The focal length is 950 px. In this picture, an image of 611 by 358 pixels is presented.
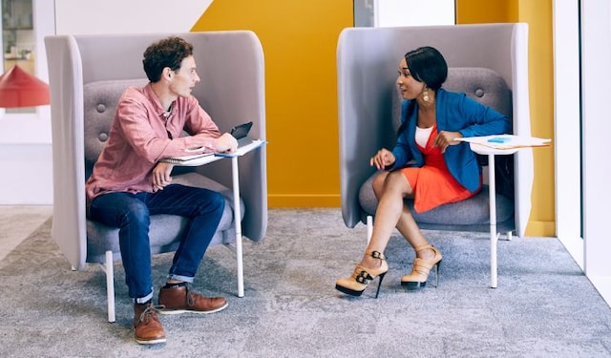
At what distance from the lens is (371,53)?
3.96m

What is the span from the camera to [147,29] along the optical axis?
5.30m

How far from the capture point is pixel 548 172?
4.42 m

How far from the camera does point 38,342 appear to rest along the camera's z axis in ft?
10.2

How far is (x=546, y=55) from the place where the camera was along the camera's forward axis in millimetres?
4359

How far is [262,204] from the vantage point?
3.64m

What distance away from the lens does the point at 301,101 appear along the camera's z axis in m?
5.27

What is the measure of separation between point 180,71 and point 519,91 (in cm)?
126

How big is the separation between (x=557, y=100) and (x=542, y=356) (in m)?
1.74

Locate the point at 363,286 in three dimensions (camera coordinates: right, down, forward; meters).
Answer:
(0.21, 0.40, 3.51)

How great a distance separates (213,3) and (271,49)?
41cm

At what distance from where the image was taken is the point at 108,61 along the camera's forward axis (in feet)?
12.6

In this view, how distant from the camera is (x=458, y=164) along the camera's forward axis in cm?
361

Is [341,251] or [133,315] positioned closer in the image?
[133,315]

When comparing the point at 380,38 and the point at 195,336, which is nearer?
the point at 195,336

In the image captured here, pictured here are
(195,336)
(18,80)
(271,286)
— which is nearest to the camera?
(195,336)

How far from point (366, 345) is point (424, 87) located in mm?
1120

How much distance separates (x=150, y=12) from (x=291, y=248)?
1.75 m

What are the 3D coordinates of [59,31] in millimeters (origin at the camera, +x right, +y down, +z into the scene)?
(-1382, -827, 5332)

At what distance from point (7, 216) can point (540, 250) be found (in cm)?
288

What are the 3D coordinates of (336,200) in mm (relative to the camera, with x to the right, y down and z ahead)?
(174, 123, 5312)

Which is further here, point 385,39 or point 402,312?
point 385,39

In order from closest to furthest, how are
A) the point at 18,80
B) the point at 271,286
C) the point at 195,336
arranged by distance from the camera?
the point at 195,336 < the point at 271,286 < the point at 18,80
